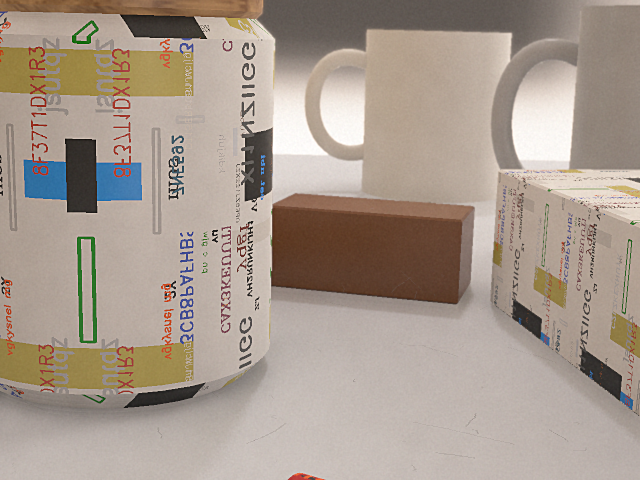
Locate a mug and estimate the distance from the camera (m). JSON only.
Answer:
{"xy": [420, 113], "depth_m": 0.576}

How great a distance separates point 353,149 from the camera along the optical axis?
616mm

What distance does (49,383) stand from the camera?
252 millimetres

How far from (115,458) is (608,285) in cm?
14.0

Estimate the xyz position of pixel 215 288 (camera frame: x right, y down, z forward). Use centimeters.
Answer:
(-2.7, 1.2, 25.9)

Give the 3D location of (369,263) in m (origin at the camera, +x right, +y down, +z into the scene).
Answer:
(0.018, 0.009, 0.372)

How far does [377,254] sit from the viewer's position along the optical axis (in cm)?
37.1

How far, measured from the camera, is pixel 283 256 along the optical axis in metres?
0.381

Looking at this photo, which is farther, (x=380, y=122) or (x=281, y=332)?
(x=380, y=122)

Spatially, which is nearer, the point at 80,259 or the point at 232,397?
the point at 80,259

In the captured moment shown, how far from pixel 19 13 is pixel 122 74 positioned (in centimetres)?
3.0

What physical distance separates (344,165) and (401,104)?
0.161m

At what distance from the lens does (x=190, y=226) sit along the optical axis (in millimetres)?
251

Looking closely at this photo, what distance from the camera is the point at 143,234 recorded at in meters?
0.246

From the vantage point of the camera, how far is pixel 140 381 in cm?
25.3

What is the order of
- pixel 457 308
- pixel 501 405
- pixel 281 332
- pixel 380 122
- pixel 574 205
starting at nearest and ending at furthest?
pixel 501 405, pixel 574 205, pixel 281 332, pixel 457 308, pixel 380 122

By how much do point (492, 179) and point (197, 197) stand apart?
0.372 m

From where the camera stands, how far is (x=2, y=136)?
0.797 feet
